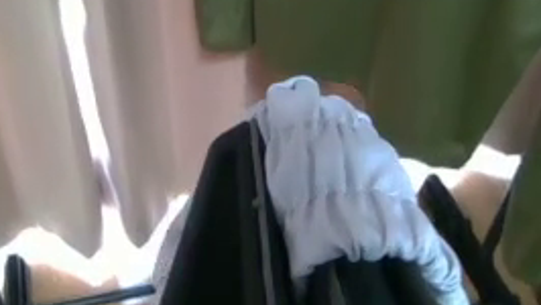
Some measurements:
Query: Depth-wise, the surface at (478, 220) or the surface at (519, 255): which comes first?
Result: The surface at (519, 255).
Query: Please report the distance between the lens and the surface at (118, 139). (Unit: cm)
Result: Approximately 91.4 cm.
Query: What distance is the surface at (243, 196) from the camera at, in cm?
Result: Approximately 11.2 cm.
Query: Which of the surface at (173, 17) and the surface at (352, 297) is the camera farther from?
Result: The surface at (173, 17).
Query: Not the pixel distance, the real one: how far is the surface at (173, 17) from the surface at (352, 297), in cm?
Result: Approximately 76.6 cm.
